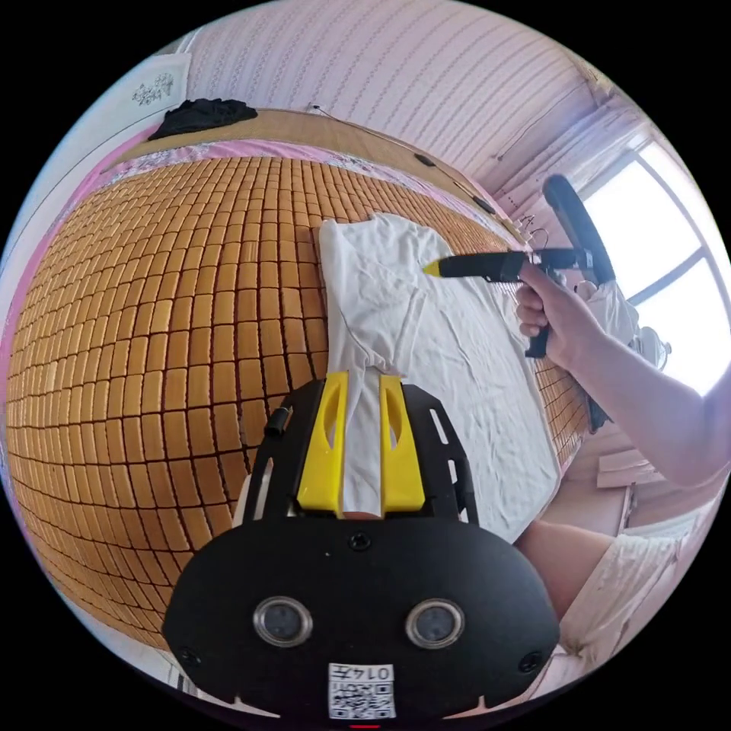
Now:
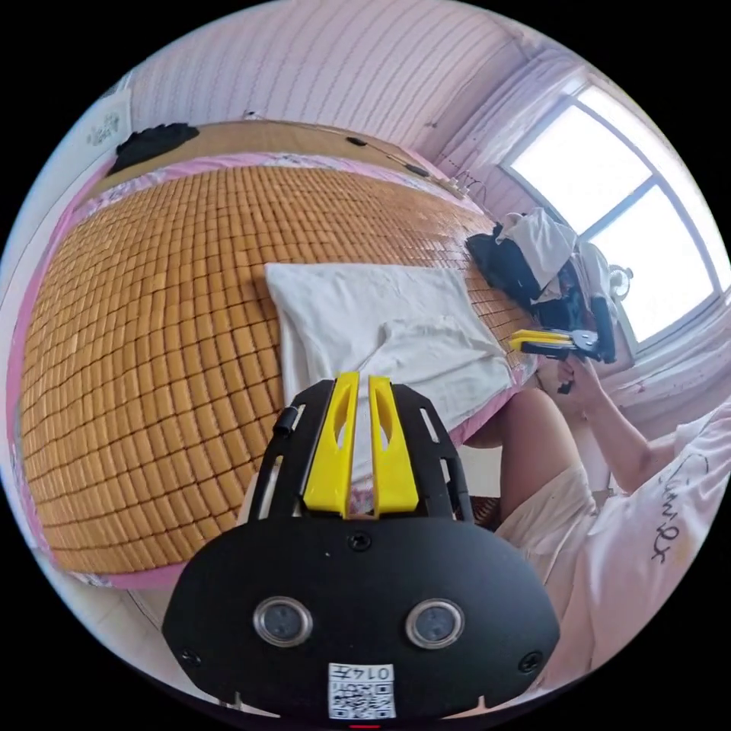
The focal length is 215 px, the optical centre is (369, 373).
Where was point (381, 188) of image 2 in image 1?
[457, 222]
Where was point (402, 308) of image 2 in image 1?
[486, 406]
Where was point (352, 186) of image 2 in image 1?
[430, 214]
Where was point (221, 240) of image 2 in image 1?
[263, 262]
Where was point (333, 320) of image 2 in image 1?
hidden
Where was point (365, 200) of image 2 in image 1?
[445, 236]
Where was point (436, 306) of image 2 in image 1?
[515, 398]
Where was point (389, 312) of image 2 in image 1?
[474, 413]
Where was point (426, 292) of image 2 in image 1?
[507, 379]
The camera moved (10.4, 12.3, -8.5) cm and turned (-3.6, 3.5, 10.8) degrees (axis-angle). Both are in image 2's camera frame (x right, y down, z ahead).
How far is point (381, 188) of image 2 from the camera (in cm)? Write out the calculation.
In image 1: (457, 222)
Lens distortion: too large to triangulate
Depth ≈ 61.0 cm
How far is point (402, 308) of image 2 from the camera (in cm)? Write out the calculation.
In image 1: (486, 406)
Lens distortion: too large to triangulate
Depth ≈ 40.0 cm
